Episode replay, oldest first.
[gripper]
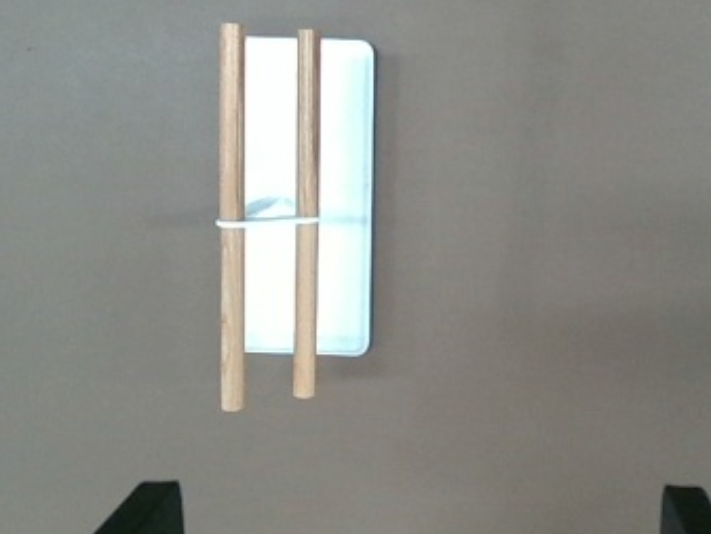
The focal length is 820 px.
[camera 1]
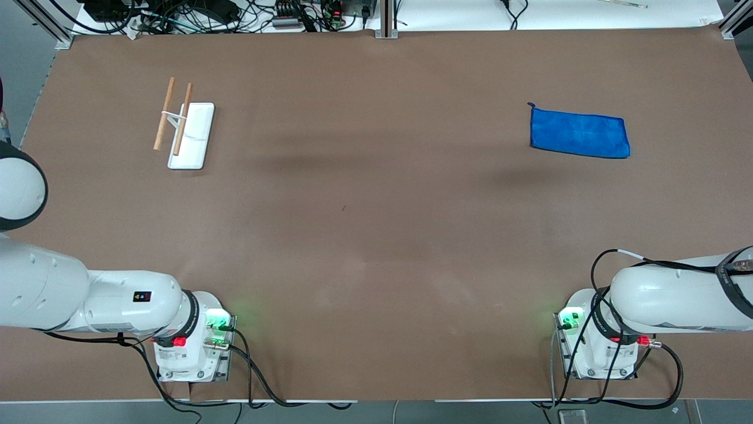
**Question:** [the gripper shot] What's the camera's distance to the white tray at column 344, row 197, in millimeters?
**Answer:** Looking through the camera, the white tray at column 344, row 197 is about 623 millimeters away.

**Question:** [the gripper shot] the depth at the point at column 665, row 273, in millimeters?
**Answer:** The z-distance from the camera to the point at column 665, row 273 is 613 millimeters.

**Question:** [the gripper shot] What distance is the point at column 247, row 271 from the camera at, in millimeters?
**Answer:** The point at column 247, row 271 has a depth from the camera of 629 millimeters.

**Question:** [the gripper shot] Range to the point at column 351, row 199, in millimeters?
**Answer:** As far as I can tell, the point at column 351, row 199 is 622 millimeters from the camera.

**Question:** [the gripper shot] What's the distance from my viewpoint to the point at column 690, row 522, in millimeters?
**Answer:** The camera's distance to the point at column 690, row 522 comes out to 129 millimeters.

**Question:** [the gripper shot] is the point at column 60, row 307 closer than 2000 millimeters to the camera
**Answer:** yes

